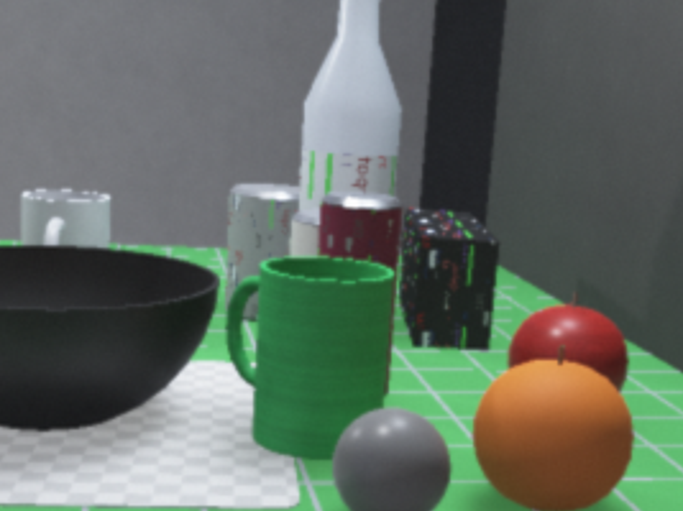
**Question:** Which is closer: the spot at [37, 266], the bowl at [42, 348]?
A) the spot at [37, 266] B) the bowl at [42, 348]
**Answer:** B) the bowl at [42, 348]

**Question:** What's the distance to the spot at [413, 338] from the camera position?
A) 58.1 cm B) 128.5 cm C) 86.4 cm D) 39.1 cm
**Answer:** C) 86.4 cm

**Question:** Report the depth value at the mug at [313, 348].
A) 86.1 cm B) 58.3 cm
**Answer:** B) 58.3 cm

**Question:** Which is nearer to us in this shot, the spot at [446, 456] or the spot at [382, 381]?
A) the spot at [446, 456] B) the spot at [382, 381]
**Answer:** A) the spot at [446, 456]

